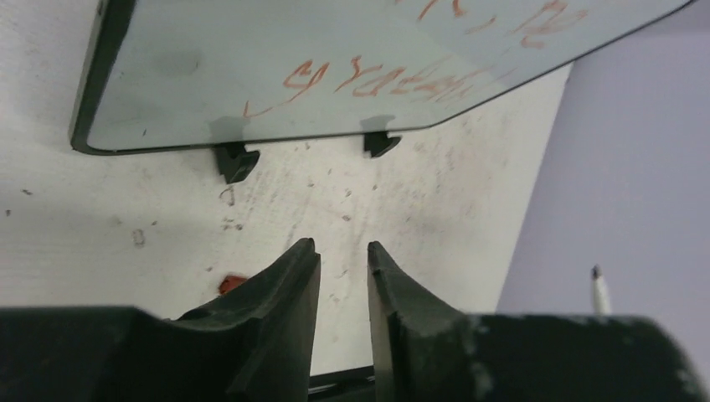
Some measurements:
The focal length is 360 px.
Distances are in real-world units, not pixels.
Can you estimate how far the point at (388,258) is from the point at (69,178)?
Straight line: 170 mm.
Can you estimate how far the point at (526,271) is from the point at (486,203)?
Straight line: 290 mm.
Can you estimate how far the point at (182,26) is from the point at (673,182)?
Straight line: 847 mm.
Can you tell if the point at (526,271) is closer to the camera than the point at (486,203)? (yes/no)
No
